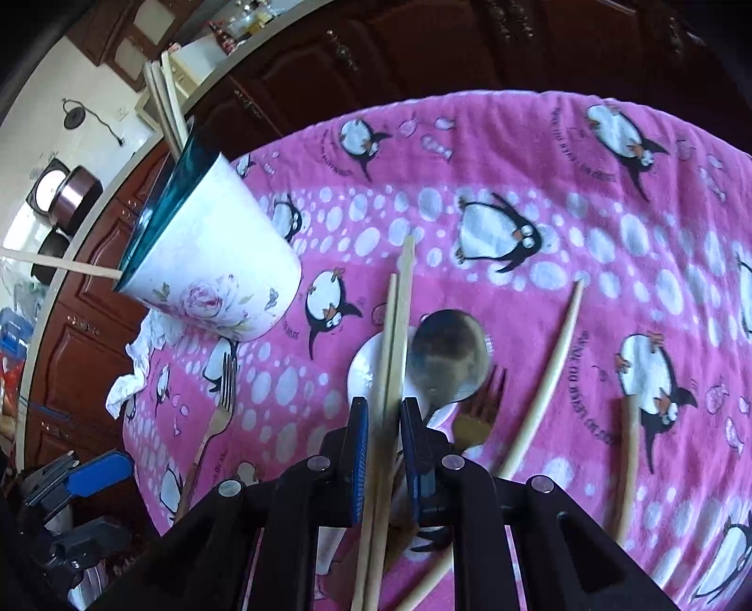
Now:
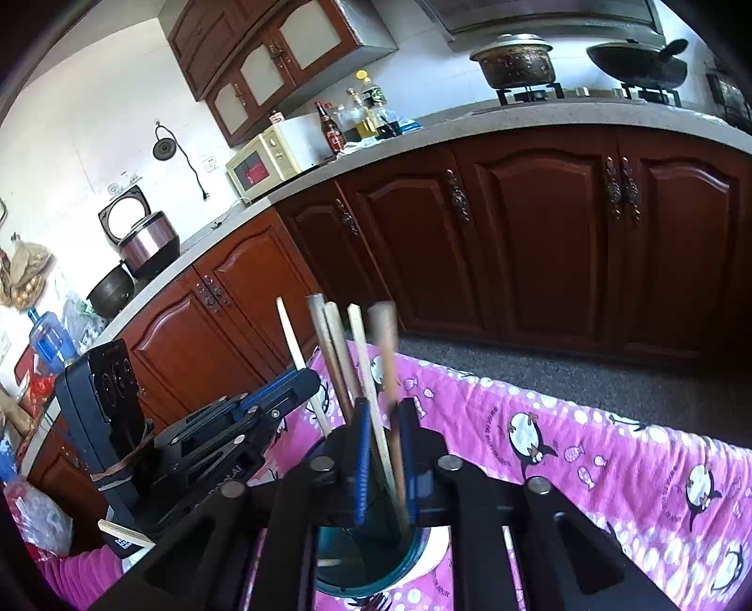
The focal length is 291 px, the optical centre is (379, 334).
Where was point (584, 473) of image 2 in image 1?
[430, 141]
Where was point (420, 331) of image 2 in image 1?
hidden
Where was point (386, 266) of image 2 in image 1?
hidden
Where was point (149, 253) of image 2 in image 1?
[75, 204]
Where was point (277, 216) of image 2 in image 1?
hidden
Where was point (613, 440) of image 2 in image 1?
[453, 100]
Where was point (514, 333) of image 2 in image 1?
hidden
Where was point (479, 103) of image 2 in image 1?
out of view
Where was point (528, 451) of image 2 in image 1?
[362, 148]
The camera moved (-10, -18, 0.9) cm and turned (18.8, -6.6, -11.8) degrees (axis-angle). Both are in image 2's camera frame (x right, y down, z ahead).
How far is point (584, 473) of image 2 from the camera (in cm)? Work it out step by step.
Same point in image 1: (430, 141)
Lens distortion: too large to triangulate
Depth ≈ 18.1 cm
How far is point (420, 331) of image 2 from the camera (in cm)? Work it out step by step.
Same point in image 1: hidden, so can't triangulate
Depth ≈ 116.4 cm
